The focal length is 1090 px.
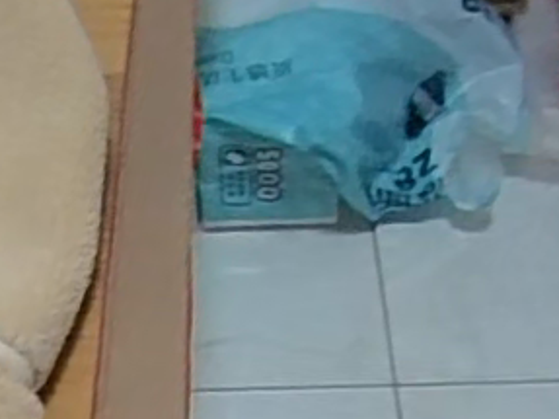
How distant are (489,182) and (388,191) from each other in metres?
0.132

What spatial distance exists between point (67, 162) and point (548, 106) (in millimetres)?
969

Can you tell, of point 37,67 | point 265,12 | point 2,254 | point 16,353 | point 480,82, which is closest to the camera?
point 16,353

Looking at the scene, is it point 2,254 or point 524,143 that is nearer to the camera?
point 2,254

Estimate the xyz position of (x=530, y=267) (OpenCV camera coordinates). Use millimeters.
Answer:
(291, 67, 1264)

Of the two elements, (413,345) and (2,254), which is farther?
(413,345)

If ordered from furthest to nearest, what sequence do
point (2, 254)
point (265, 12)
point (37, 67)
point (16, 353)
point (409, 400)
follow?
point (265, 12)
point (409, 400)
point (37, 67)
point (2, 254)
point (16, 353)

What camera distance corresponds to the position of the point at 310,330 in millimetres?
1191

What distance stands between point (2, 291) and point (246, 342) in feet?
2.170

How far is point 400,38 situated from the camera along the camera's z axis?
1.330 metres

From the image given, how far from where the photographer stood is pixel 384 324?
1.186 meters

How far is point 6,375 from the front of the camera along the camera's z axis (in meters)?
0.497

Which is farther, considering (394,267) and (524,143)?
(524,143)

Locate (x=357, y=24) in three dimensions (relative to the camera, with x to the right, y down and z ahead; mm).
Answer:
(92, -218, 1282)

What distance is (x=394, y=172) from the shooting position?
4.405 ft

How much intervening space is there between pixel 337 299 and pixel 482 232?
0.672 feet

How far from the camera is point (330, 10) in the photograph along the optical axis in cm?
126.3

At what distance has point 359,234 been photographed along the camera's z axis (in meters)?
1.281

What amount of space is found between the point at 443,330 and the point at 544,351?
110 mm

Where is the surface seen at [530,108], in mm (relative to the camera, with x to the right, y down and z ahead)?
(327, -132, 1419)

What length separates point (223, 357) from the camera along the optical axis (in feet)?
3.807

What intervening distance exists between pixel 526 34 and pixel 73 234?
1.041 metres

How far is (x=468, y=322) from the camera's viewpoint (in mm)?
1199
